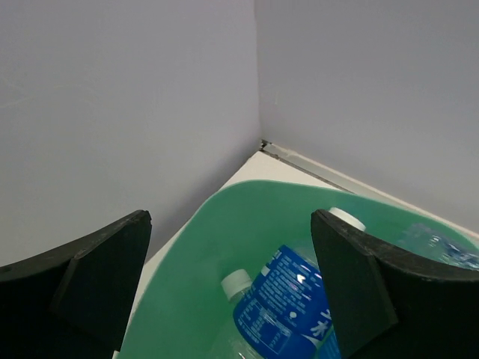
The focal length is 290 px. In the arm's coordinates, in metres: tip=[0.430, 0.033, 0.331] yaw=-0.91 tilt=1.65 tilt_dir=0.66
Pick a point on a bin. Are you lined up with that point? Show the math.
Bin: pixel (188, 270)
Spot straight below the gripper: (239, 292)
Gap right in the image ≈ -0.042 m
Gap up in the image ≈ 0.021 m
Image right, in the arm's axes = (cos(yaw), sin(yaw)) = (cos(-0.91), sin(-0.91)) = (0.614, -0.790)
Image up, in the arm's axes = (-sin(yaw), cos(yaw)) = (0.790, 0.614)
Move = gap right × image right + gap up × image up = -0.042 × (0.614, -0.790) + 0.021 × (0.790, 0.614) = (-0.009, 0.046) m
New position = tip + move = (0.430, 0.033) + (-0.009, 0.046) = (0.421, 0.079) m
Distance to move = √((-0.009)² + 0.046²) = 0.047 m
Lined up (within 0.02 m)? 0.047 ≥ 0.02, so no
